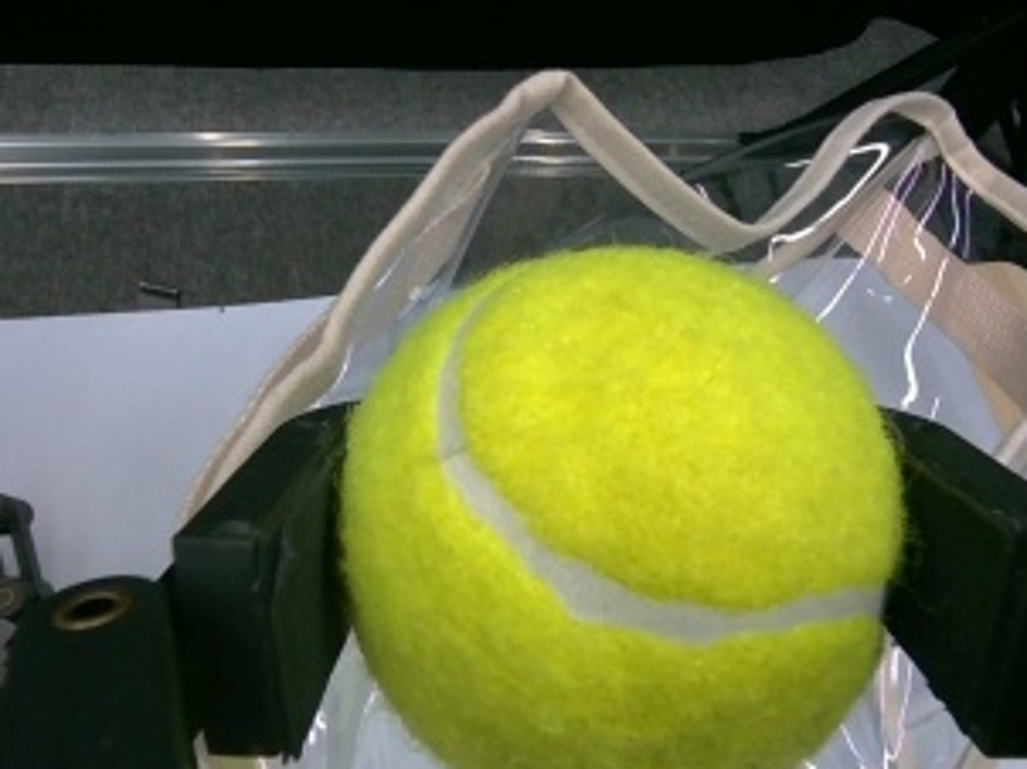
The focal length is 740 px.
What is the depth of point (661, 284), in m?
0.08
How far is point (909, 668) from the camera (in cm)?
30.4
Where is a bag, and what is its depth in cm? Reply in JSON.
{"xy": [960, 284], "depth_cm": 29.6}
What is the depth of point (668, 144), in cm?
124.8
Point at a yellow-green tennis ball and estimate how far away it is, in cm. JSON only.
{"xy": [620, 515], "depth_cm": 6.7}
